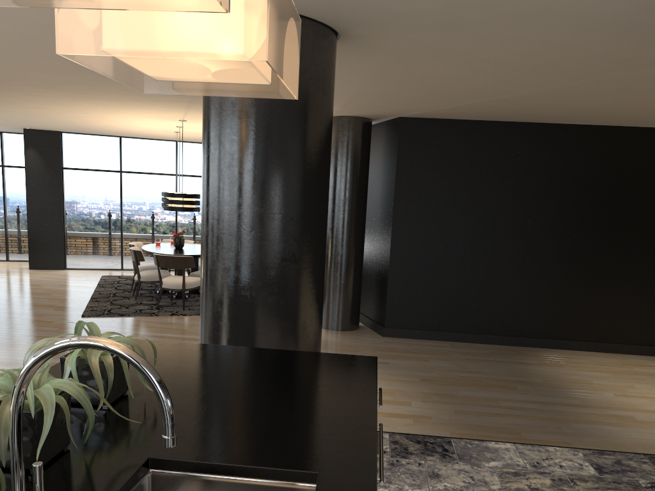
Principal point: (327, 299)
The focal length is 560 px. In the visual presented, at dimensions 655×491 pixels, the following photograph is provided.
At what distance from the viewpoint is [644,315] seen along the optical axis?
22.8 ft

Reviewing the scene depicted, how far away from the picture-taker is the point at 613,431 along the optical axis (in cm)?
452

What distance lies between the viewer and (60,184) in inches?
441

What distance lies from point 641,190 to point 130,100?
6.14 m

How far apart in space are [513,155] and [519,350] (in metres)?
2.37

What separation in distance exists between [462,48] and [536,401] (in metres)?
3.11

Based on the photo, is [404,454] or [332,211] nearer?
[404,454]

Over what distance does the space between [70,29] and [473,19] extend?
2410 millimetres

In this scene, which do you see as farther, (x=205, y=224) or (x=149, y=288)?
(x=149, y=288)

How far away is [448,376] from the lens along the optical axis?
18.8ft

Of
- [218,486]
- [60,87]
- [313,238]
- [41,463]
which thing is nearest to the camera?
[41,463]

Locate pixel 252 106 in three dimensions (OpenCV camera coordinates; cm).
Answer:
(-42, -109, 319)

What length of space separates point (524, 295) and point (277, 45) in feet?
20.2

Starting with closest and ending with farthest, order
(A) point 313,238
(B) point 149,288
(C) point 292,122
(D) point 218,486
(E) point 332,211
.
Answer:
(D) point 218,486 < (C) point 292,122 < (A) point 313,238 < (E) point 332,211 < (B) point 149,288

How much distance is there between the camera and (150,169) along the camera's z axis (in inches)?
462

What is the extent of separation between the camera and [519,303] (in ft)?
23.2

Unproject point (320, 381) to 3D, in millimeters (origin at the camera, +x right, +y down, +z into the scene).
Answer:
(-24, 294, 2032)

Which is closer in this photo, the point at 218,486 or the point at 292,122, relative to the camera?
the point at 218,486

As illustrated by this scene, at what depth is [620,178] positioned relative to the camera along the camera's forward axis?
6.71 metres

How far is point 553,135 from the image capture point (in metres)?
6.70

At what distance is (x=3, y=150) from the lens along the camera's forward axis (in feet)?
39.2

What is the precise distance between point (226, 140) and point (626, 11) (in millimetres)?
2204

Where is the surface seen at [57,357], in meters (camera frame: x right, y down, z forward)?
(-2.73, 0.58, 5.70)
